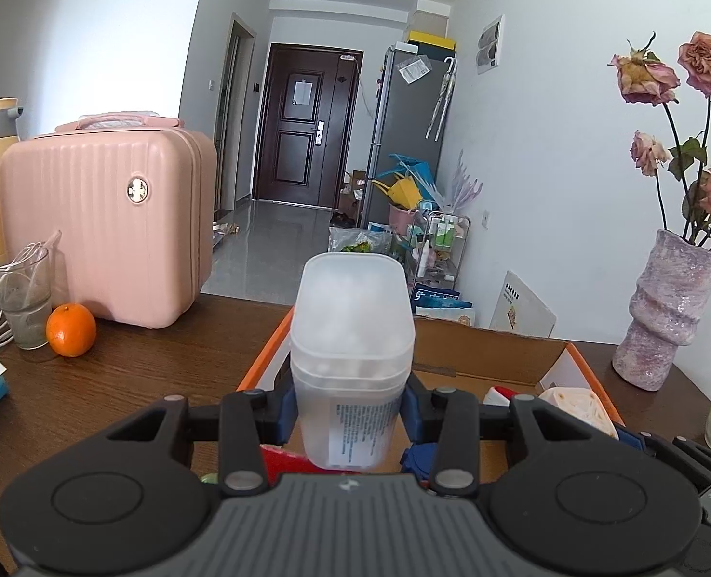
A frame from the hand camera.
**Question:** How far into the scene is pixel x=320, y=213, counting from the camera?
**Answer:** 4318 mm

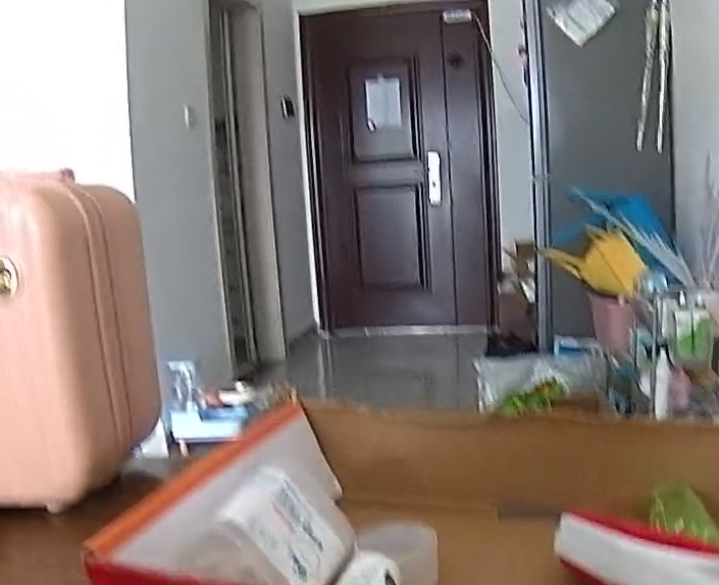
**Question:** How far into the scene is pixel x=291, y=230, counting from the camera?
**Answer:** 4480 mm

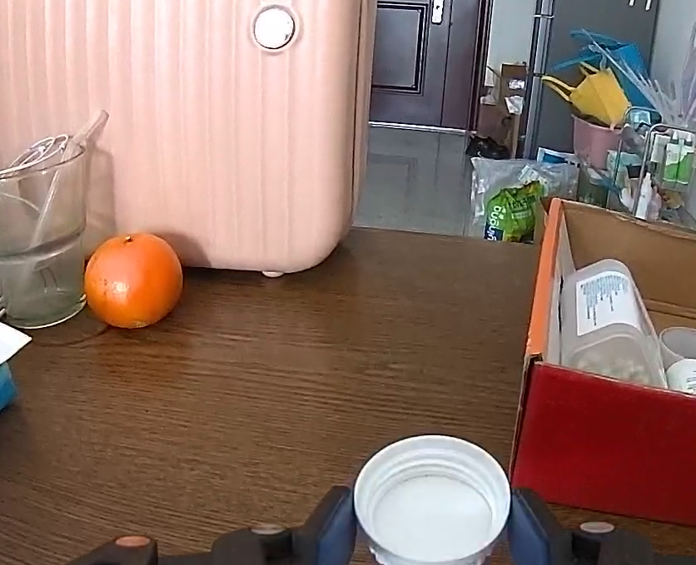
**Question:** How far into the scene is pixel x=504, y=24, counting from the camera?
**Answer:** 4138 mm

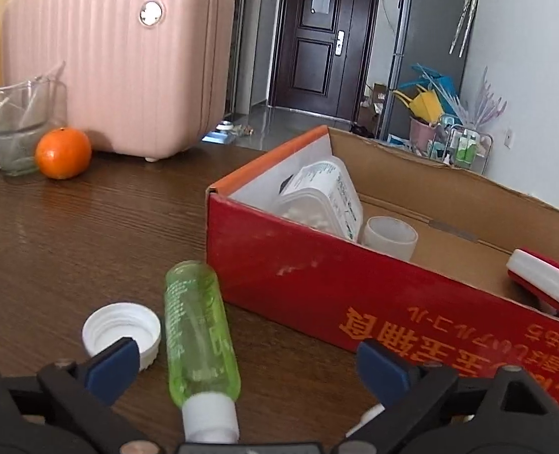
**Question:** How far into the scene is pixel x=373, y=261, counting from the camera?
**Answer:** 167 mm

